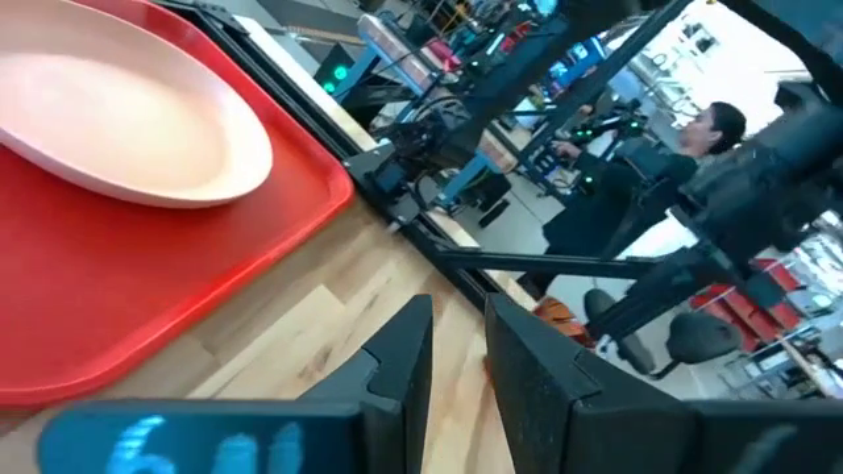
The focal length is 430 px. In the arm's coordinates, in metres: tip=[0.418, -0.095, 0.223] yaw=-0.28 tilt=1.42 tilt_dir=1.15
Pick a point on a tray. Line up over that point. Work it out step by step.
Tray: at (198, 285)
Spot straight below the gripper: below the image
Gap right in the image ~ -0.053 m
Gap up in the image ~ 0.182 m
Image right, in the arm's axes = (cos(yaw), sin(yaw)) = (cos(-0.28), sin(-0.28)) = (0.961, -0.276)
Image up, in the arm's axes = (-sin(yaw), cos(yaw)) = (0.276, 0.961)
Move = gap right * image right + gap up * image up = -0.053 * (0.961, -0.276) + 0.182 * (0.276, 0.961) = (-0.001, 0.190) m
Target = tip + move = (0.418, -0.095) + (-0.001, 0.190) = (0.417, 0.095) m
Length of the move = sqrt((-0.001)**2 + 0.190**2) = 0.190 m
Lined up before moving (within 0.02 m)? 0.190 >= 0.02, so no
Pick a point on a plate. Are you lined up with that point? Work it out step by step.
Plate: at (125, 112)
Spot straight below the gripper: below the image
Gap right in the image ~ -0.195 m
Gap up in the image ~ 0.316 m
Image right, in the arm's axes = (cos(yaw), sin(yaw)) = (cos(-0.28), sin(-0.28)) = (0.961, -0.276)
Image up, in the arm's axes = (-sin(yaw), cos(yaw)) = (0.276, 0.961)
Move = gap right * image right + gap up * image up = -0.195 * (0.961, -0.276) + 0.316 * (0.276, 0.961) = (-0.100, 0.357) m
Target = tip + move = (0.418, -0.095) + (-0.100, 0.357) = (0.318, 0.262) m
Length of the move = sqrt((-0.100)**2 + 0.357**2) = 0.371 m
Lined up (within 0.02 m)? 0.371 >= 0.02, so no
